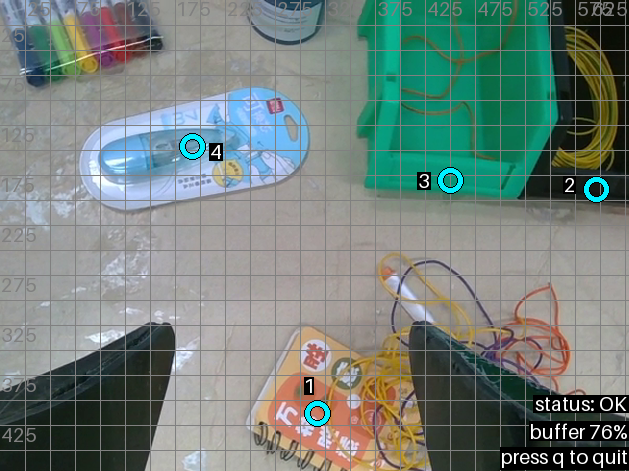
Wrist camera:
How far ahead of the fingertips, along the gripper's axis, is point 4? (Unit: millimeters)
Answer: 193 mm
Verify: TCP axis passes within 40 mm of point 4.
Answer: nope
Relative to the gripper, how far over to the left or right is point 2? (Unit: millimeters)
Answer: right by 226 mm
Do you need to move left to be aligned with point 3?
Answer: nope
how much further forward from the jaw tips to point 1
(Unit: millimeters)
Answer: 46 mm
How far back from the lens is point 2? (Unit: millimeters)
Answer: 345 mm
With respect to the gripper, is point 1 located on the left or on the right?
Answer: right
